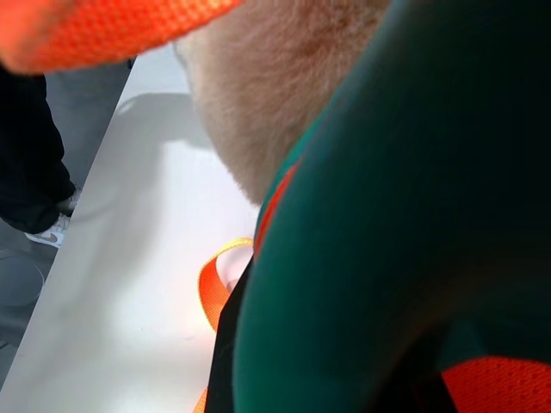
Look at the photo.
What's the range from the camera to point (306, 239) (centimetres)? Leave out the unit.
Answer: 5.4
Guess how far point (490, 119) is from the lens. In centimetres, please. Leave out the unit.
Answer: 4.9
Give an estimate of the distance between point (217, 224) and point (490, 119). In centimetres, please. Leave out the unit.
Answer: 22.4
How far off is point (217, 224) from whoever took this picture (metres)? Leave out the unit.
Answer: 0.259
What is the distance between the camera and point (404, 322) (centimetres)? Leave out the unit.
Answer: 6.2
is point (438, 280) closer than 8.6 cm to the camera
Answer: Yes.
